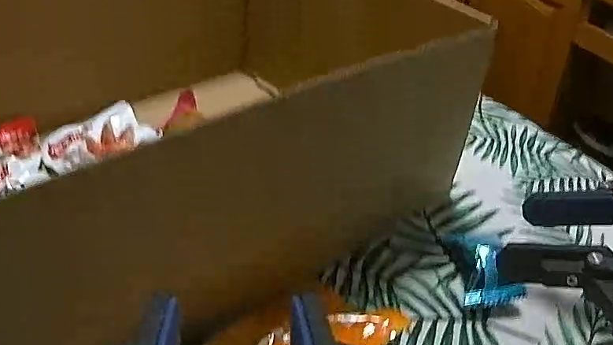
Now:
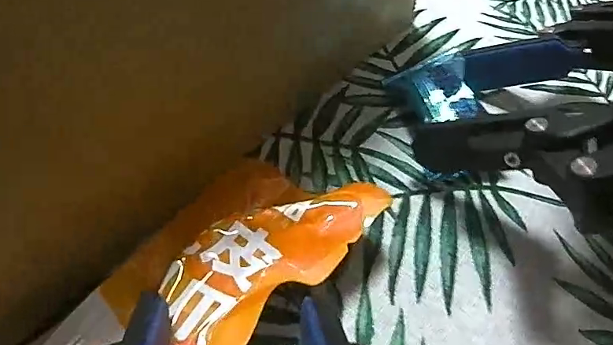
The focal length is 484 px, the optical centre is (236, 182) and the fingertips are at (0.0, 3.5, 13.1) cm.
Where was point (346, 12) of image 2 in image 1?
[401, 183]
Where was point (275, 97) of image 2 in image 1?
[338, 233]
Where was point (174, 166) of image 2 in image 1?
[257, 270]
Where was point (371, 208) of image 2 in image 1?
[397, 325]
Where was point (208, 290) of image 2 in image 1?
out of view
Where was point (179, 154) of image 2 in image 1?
[261, 261]
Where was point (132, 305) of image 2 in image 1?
out of view
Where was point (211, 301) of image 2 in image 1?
out of view
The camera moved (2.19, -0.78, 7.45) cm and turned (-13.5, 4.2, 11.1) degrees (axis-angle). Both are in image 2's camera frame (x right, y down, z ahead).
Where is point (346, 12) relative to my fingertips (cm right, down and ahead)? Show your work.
In image 1: (401, 183)
Lens distortion: too large to triangulate
Depth ~ 17.2 cm
Right of the camera ~ 4.2 cm
Down from the camera ~ -6.5 cm
From the fingertips = (right, down, depth) - fingertips = (4.2, -6.5, 17.2) - (0.0, 3.5, 13.1) = (4.2, -10.0, 4.1) cm
Is that point where the fingertips would close? no
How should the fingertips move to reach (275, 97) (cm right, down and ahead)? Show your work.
In image 1: (338, 233)
Lens distortion: too large to triangulate
Depth ~ 17.1 cm
Right of the camera = (x - centre x) * depth / focal length = (275 - 236) * 17.1 / 484 = 1.4 cm
Down from the camera = (y - centre y) * depth / focal length = (97 - 182) * 17.1 / 484 = -3.0 cm
From the fingertips = (right, down, depth) - fingertips = (1.4, -3.0, 17.1) - (0.0, 3.5, 13.1) = (1.4, -6.5, 4.0) cm
Is that point where the fingertips would close? no
